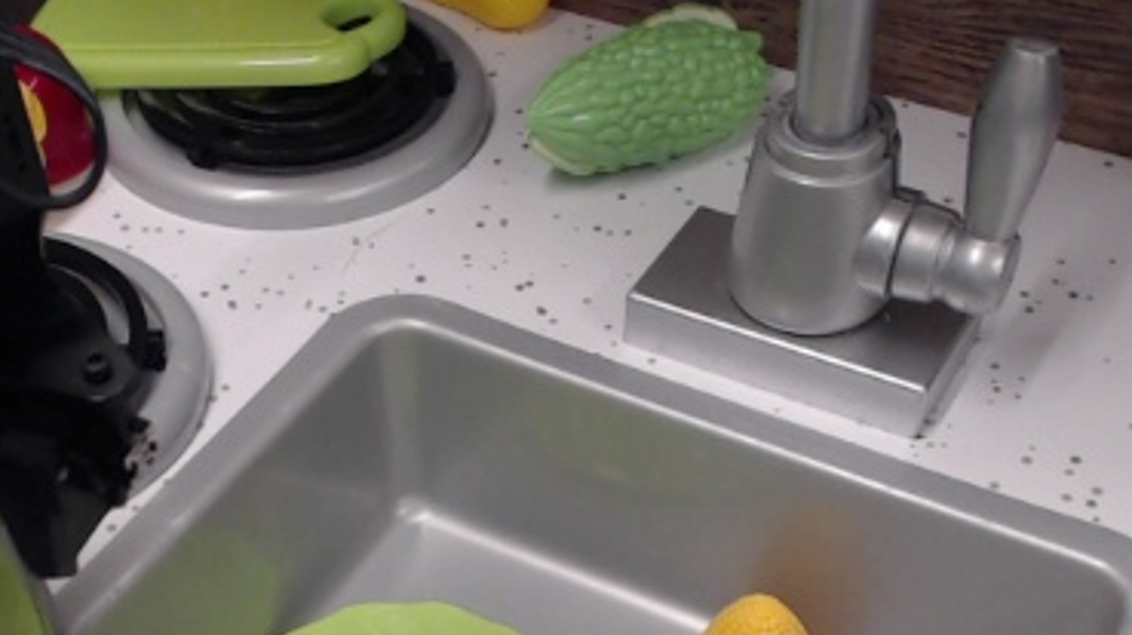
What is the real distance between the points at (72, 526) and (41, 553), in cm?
1.6
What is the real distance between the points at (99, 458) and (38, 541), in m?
0.030
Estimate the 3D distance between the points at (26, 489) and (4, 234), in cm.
4.7
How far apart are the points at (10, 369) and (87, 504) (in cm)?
5.4
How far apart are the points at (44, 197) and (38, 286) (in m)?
0.022
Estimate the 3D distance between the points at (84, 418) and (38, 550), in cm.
3.7
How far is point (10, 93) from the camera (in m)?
0.329
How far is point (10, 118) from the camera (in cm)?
33.2
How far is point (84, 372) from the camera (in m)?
0.329
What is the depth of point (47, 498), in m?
0.346
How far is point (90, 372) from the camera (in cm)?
32.9
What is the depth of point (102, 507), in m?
0.386
